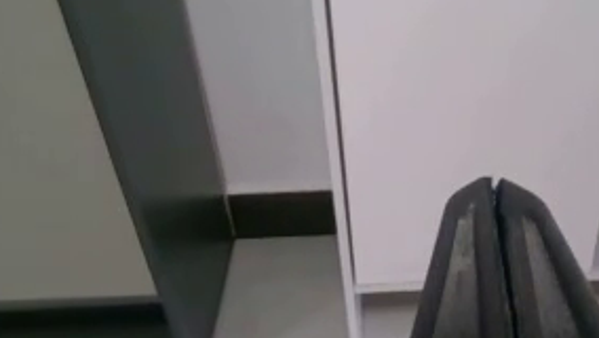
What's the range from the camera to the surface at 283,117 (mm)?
861

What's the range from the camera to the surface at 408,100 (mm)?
554

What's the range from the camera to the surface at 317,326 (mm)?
808

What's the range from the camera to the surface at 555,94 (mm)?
539

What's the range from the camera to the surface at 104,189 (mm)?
622

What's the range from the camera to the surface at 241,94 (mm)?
849

